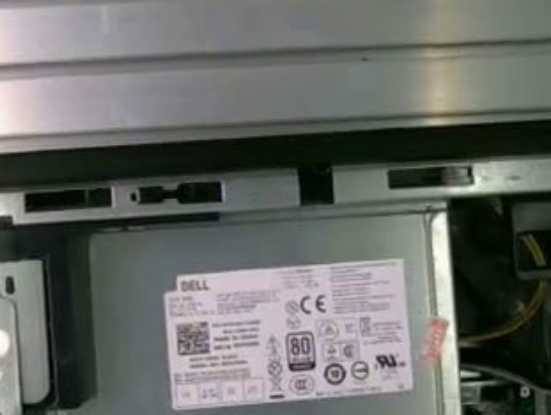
deeper of the surface at <126, 357> and the surface at <73, 70>: The surface at <73, 70>.
the surface at <73, 70> → the surface at <394, 274> length: 230mm.
spatial distance the surface at <39, 59> to the surface at <518, 357>: 299mm.
real distance the surface at <126, 357> to the surface at <199, 20>: 228mm.
the surface at <394, 274> depth value: 229mm.
distance from camera to the surface at <199, 20>: 388mm.
sensor-to-surface at <518, 357> distance: 373mm.
the surface at <93, 41> z distance from camera: 380mm.
